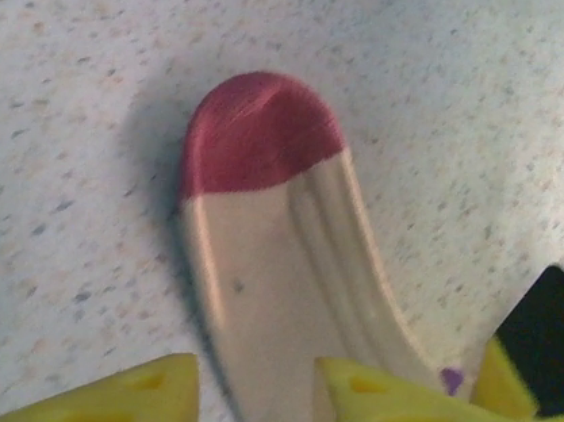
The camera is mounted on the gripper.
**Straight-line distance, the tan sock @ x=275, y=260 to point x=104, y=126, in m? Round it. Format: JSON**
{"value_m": 0.08}

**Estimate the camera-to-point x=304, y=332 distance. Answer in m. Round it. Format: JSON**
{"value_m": 0.20}

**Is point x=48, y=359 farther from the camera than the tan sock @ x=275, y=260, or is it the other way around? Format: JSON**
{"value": "tan sock @ x=275, y=260"}

